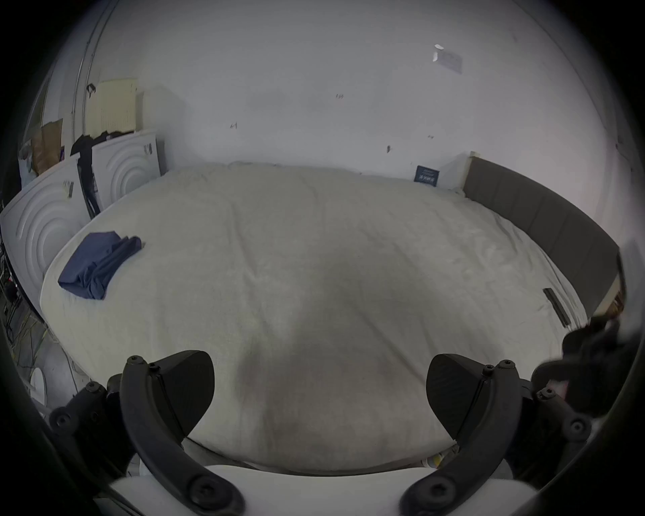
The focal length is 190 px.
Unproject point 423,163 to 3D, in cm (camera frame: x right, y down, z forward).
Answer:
(66.3, -62.5, 104.4)

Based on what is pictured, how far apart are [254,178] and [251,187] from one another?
13.6 centimetres

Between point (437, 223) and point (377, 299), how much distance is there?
1.383 ft

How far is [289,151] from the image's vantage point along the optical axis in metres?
1.034

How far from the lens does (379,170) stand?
43.10 inches

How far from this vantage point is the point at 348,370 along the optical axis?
0.623 ft

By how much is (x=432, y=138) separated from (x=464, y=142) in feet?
0.889

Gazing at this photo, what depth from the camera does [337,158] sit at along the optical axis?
1.062m

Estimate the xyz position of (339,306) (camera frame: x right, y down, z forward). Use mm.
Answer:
(23, 66, 259)

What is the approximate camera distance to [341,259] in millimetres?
341

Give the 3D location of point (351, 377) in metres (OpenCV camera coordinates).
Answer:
(0.032, 0.131, 0.183)

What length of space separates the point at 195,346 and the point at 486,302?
1.610ft

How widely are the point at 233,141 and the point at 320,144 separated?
0.561 meters

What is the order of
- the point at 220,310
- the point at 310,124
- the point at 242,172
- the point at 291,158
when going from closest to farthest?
1. the point at 220,310
2. the point at 242,172
3. the point at 310,124
4. the point at 291,158

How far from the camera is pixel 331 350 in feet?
0.679

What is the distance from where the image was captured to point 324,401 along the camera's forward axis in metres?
0.160

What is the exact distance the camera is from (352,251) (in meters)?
0.364

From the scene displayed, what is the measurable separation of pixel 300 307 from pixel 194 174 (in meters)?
0.945

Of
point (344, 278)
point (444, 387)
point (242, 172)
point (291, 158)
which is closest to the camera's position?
point (444, 387)

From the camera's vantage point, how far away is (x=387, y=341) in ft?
0.727

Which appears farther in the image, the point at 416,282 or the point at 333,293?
the point at 416,282

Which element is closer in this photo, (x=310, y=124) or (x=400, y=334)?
(x=400, y=334)

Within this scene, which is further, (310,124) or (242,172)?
(310,124)
